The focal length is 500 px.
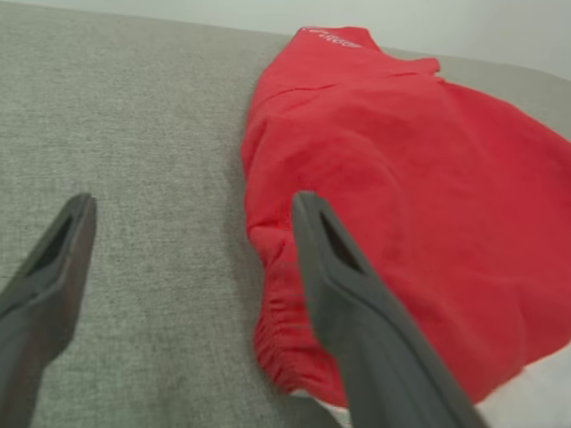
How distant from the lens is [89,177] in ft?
0.62

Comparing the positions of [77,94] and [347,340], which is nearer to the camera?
[347,340]

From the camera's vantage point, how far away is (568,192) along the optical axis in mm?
295

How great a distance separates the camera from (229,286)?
181mm

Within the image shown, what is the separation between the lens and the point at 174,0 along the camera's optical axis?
1.717 feet

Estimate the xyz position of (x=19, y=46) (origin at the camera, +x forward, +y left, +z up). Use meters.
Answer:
(0.250, 0.148, 0.093)

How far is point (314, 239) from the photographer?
9.3 centimetres

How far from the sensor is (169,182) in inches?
8.10

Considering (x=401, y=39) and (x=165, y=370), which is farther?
(x=401, y=39)

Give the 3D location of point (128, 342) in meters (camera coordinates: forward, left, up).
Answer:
(0.151, 0.048, -0.040)

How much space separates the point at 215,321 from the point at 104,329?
0.121 feet

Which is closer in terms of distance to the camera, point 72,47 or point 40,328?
point 40,328

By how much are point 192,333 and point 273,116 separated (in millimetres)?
92

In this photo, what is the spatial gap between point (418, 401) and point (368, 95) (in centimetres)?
18.4

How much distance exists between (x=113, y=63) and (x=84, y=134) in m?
0.08

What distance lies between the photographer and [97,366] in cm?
14.3

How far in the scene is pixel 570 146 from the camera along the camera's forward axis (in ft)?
1.00
